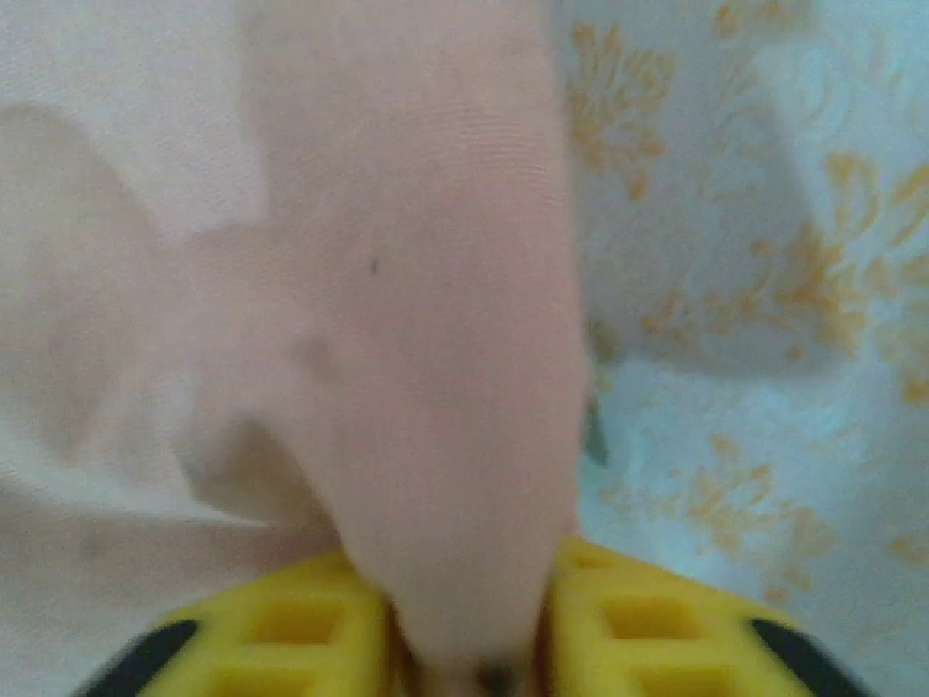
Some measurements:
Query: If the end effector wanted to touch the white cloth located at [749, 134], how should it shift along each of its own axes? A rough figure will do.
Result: right: 7 cm, up: 6 cm and forward: 8 cm
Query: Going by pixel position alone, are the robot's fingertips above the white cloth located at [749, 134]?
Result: no
